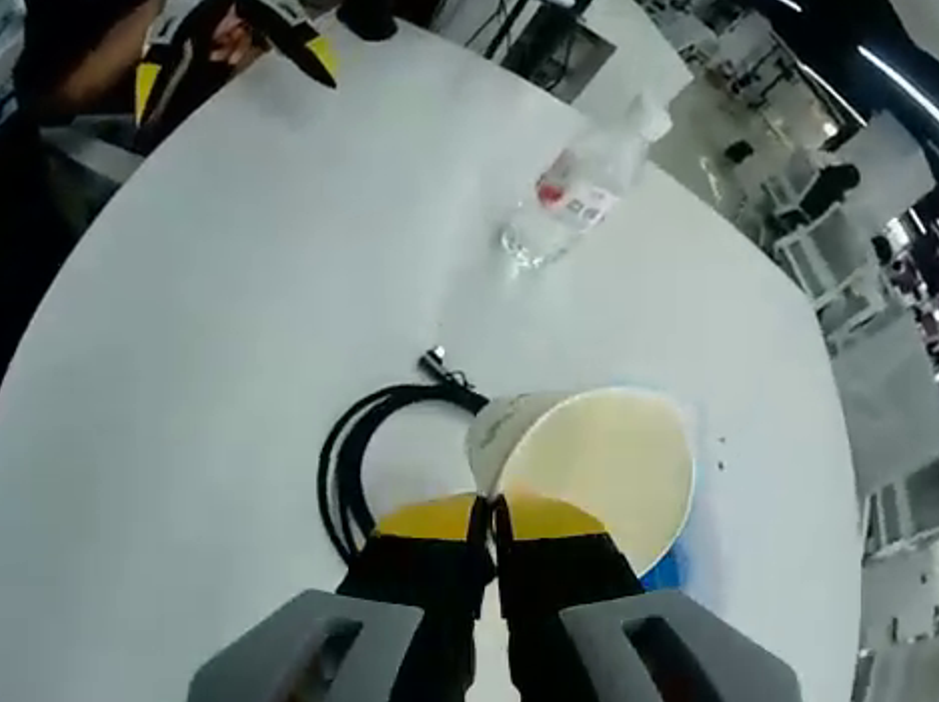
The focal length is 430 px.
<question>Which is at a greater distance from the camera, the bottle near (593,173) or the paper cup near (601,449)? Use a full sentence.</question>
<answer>From the camera's viewpoint, the farther of the bottle near (593,173) and the paper cup near (601,449) is the bottle.</answer>
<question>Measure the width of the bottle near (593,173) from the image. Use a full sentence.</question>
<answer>A gripper closing on the bottle near (593,173) needs an opening of about 54 millimetres.</answer>
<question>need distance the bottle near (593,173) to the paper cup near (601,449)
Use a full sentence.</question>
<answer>Measured in 3D, the distance from the bottle near (593,173) to the paper cup near (601,449) is 210 millimetres.</answer>
